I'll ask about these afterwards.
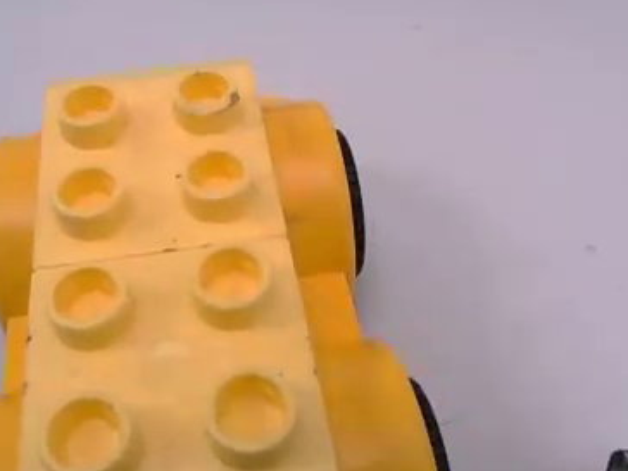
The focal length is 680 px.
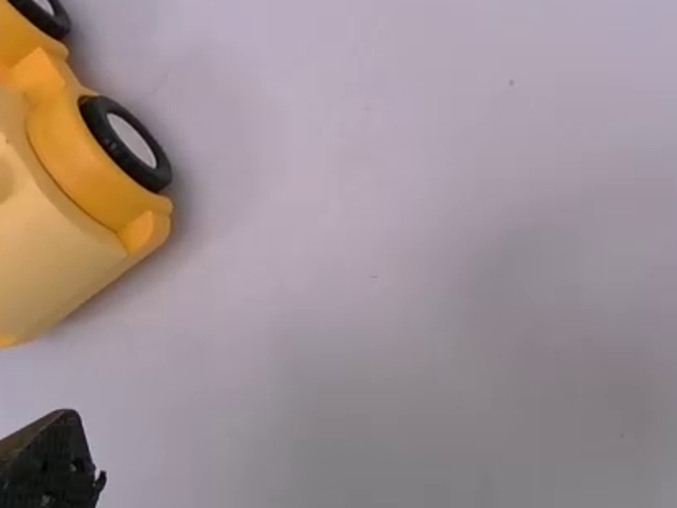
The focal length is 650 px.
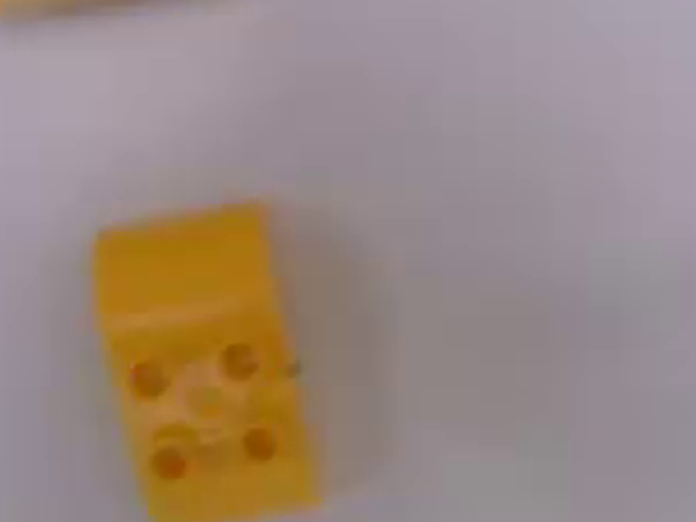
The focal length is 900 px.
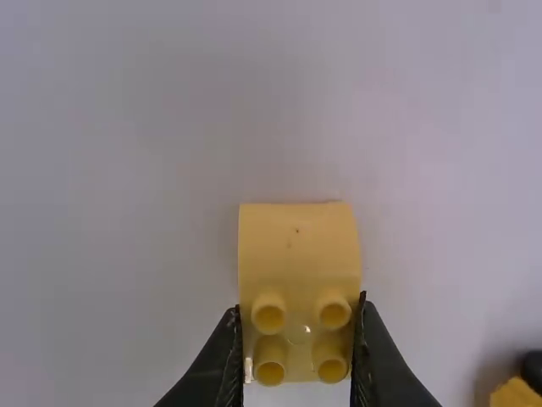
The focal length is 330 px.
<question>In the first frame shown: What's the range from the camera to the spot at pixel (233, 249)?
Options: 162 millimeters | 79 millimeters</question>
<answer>79 millimeters</answer>
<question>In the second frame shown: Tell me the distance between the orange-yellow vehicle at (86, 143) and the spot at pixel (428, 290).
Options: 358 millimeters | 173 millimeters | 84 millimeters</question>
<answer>84 millimeters</answer>
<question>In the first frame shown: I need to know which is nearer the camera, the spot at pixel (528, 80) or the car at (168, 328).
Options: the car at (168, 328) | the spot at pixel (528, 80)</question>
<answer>the car at (168, 328)</answer>
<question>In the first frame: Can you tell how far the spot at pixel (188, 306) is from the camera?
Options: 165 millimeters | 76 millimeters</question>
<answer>76 millimeters</answer>
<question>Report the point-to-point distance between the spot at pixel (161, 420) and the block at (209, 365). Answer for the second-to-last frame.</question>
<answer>13 millimeters.</answer>
